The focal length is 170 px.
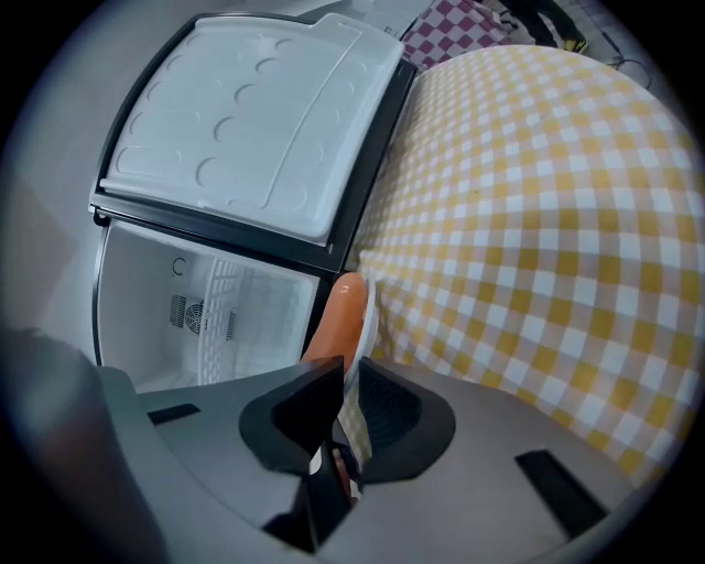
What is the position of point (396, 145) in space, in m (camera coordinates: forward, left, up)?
(0.215, -0.068, 0.208)

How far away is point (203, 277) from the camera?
35.4 cm

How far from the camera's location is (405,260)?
0.496 feet

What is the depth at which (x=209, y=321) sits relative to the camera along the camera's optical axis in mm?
247

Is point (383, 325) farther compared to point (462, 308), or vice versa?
point (383, 325)

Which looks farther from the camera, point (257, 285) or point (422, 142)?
point (257, 285)

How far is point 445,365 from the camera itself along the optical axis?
0.291ft

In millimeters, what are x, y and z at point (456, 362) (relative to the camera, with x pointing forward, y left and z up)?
(83, -62, -50)

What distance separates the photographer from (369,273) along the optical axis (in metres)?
0.205

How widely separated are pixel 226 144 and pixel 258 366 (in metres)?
0.510

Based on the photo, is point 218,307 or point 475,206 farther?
point 218,307

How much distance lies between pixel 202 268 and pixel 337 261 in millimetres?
403

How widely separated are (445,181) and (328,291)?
0.218 m

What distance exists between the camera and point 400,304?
5.66 inches

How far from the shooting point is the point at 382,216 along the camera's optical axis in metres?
0.214

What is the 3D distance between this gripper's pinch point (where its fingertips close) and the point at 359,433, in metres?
0.122

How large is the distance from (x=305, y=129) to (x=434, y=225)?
19.2 centimetres

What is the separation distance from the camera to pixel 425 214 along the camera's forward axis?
137 mm

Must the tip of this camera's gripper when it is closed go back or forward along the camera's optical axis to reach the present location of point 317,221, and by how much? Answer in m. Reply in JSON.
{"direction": "forward", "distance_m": 0.087}

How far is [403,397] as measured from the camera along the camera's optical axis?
6.1 centimetres

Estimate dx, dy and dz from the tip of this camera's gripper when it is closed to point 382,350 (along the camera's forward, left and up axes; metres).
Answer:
(0.043, -0.036, -0.016)

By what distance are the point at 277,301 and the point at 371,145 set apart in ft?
1.360

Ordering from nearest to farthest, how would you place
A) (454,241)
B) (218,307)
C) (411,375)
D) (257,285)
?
(411,375) < (454,241) < (218,307) < (257,285)

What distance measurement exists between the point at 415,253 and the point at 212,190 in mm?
229

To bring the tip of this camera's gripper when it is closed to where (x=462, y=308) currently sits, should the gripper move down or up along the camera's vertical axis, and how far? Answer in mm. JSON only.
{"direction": "up", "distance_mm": 34}

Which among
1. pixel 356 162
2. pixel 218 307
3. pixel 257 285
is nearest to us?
pixel 356 162

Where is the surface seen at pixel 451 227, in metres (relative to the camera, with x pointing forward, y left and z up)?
(0.109, -0.072, 0.038)
